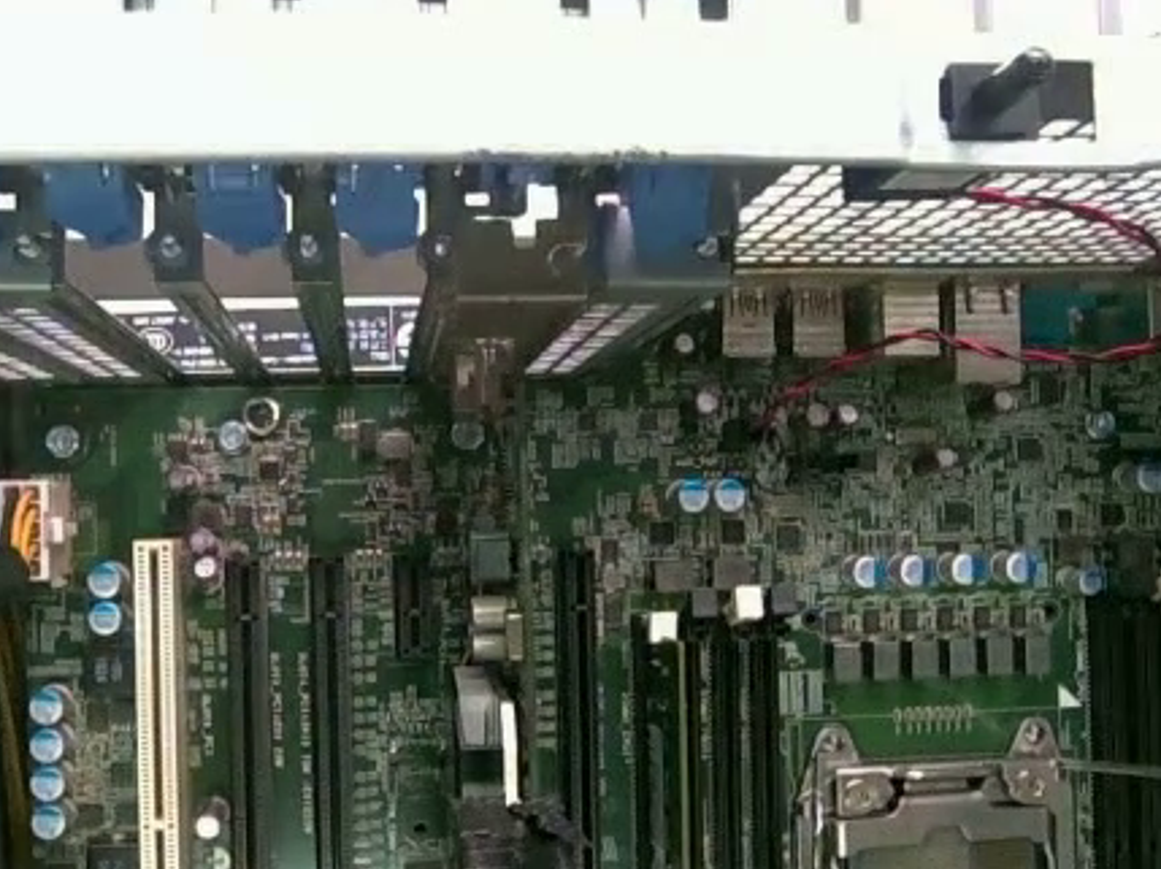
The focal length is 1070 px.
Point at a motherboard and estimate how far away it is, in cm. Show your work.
Location: (713, 651)
Opposite edges: (32, 620), (1091, 672)
Size in the image = √((1091 − 32)² + (672 − 620)²) = 1060 px
True size ≈ 27.8 cm
Depth = focal length × true size / size in the image = 1070 × 27.8 / 1060 = 28.1 cm
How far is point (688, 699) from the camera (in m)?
0.27
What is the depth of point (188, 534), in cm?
26.5
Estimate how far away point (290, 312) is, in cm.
19.0
